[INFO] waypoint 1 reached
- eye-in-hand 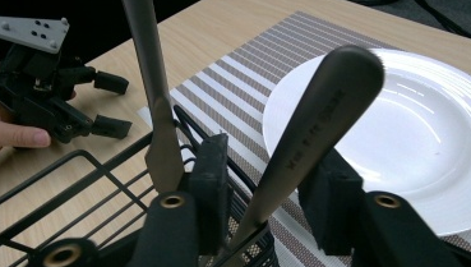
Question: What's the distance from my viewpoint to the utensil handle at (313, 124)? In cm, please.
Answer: 5.4 centimetres from the camera.

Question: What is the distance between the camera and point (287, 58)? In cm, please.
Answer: 37.6 centimetres, roughly.

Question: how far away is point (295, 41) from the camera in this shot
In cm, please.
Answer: Around 39.8 centimetres.

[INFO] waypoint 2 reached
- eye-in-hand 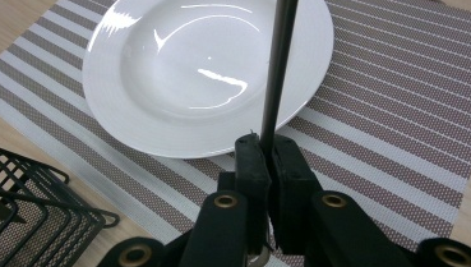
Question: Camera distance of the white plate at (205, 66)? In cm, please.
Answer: That's 25.3 centimetres.

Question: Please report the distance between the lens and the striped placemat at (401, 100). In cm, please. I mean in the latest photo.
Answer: Looks like 21.8 centimetres.

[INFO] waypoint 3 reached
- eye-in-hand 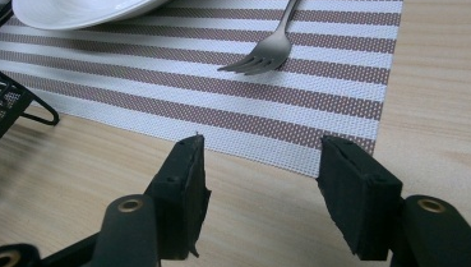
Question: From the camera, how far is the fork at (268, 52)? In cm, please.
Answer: Somewhere near 17.3 centimetres.

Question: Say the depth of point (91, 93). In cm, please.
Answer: Looks like 20.2 centimetres.

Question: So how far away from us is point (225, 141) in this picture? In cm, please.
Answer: 15.2 centimetres or so.

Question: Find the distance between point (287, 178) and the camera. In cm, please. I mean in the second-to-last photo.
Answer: Roughly 7.5 centimetres from the viewpoint.

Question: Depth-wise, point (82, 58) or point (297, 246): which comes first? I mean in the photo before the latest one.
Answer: It looks like point (297, 246) is nearer.

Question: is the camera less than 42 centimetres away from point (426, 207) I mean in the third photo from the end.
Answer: yes

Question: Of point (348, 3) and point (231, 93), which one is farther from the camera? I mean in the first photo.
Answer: The more distant is point (348, 3).

